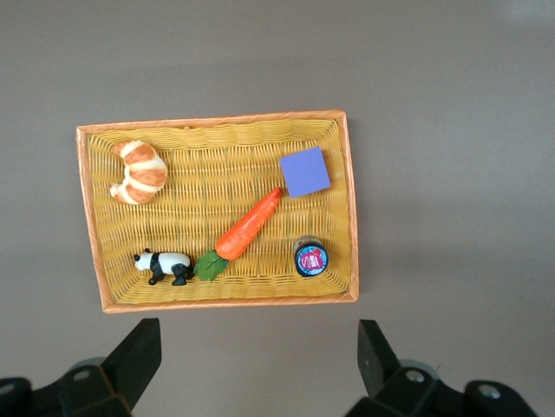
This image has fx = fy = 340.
Prompt: Please tell me how long the yellow tray seen at column 222, row 160 is.
Response: about 39.8 centimeters

Prompt: Hey, how wide's the yellow tray seen at column 222, row 160?
Response: about 27.7 centimeters

Prompt: The yellow tray seen at column 222, row 160 from the black-and-white toy seen at column 165, row 264, distance?
Response: about 19.0 centimeters

